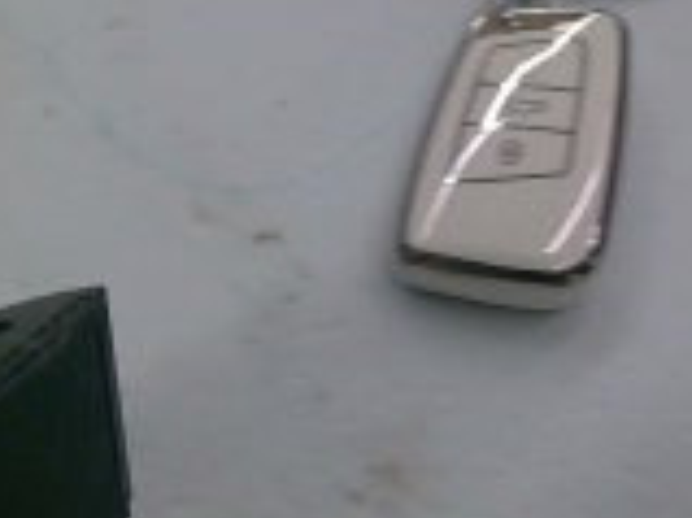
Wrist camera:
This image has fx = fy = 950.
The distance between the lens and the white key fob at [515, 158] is 180 millimeters.
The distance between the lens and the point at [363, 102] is 208 millimeters.
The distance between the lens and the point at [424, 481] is 170 millimeters.
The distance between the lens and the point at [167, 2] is 224 millimeters.
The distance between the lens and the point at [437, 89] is 209 millimeters.
